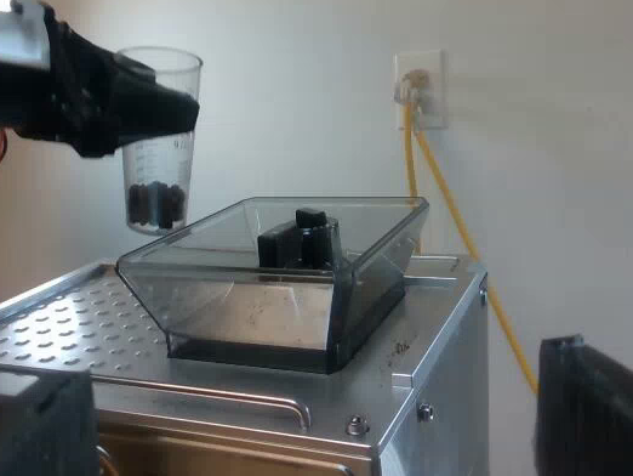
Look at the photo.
Query: how far apart point x=102, y=336 and point x=397, y=156
[a] 84.4 cm [b] 168.1 cm [c] 42.4 cm
Result: a
Query: Can you tell how far point x=397, y=156 is from the camera?
[a] 62.7 cm [b] 122.7 cm
Result: b
Query: Between point x=605, y=181 and point x=204, y=71, what's the distance?
[a] 115.3 cm [b] 41.3 cm [c] 69.0 cm
Result: c
Query: Is point x=102, y=336 more in the foreground than point x=411, y=145?
[a] Yes [b] No
Result: a
Query: How much is the distance from point x=458, y=429 to point x=602, y=259?
[a] 139.1 cm [b] 239.9 cm [c] 46.8 cm [d] 80.7 cm
Result: d
Query: Which is the more distant of point x=204, y=71 and point x=605, y=181?
[a] point x=605, y=181 [b] point x=204, y=71
Result: b
